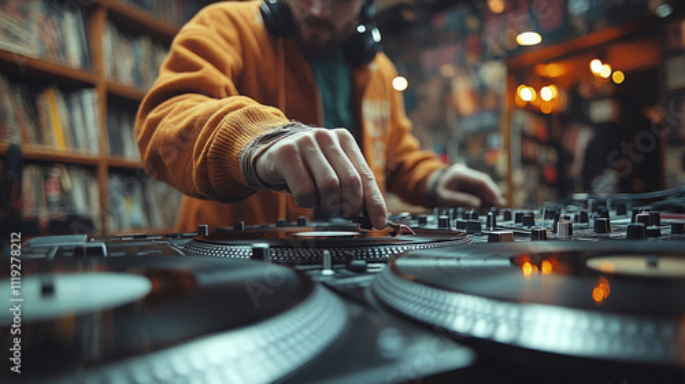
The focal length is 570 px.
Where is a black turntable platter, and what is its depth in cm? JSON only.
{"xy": [318, 243], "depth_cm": 61.3}
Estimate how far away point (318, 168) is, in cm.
61.2
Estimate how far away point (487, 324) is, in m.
0.357
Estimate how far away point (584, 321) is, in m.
0.341
